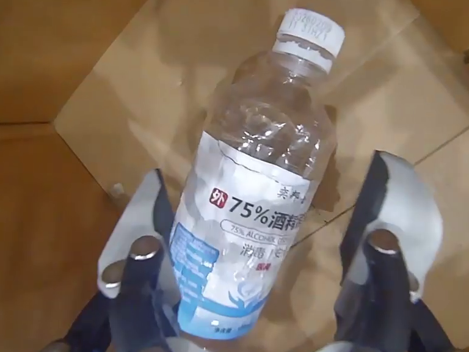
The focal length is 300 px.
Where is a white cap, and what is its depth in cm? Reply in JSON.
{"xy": [303, 24], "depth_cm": 12.0}
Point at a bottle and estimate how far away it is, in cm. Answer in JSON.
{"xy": [267, 143], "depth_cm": 11.6}
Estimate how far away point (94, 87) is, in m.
0.191
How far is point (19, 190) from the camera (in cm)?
15.7
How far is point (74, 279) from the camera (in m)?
0.154
